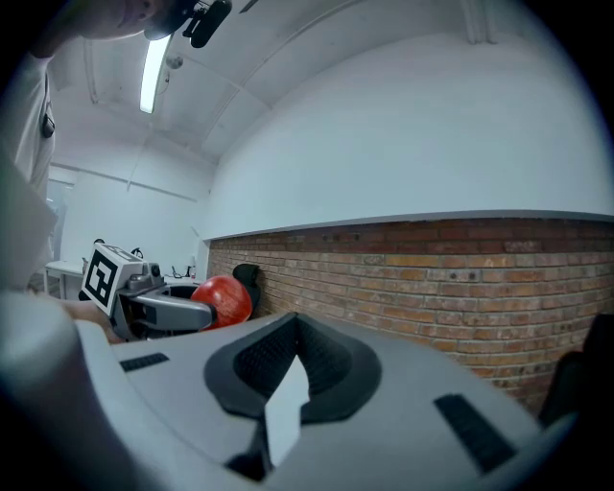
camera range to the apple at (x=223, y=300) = 6 inches
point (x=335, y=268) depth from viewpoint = 30 inches
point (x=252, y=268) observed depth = 42 inches
